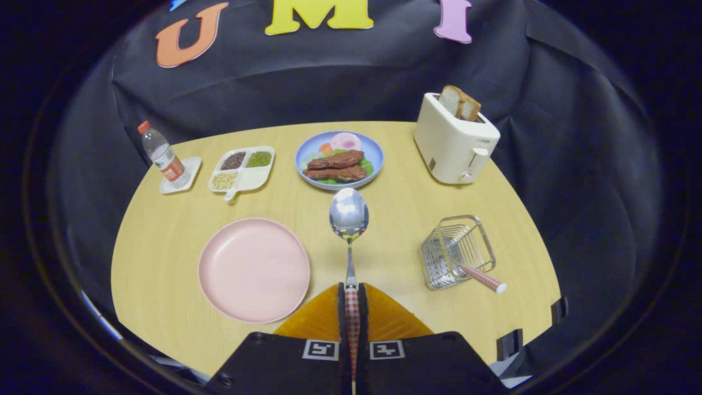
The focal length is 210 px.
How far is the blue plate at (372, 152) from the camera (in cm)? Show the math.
True size: about 20.9 cm
Opposite edges: (295, 165), (383, 154)
Size in the image = sqrt((383 - 295)^2 + (165 - 154)^2) = 89 px
Distance from the camera = focal length * true size / size in the image = 210 * 20.9 / 89 = 49.3 cm
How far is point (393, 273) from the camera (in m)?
0.314
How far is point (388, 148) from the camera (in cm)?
53.6
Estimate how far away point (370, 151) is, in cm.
50.0
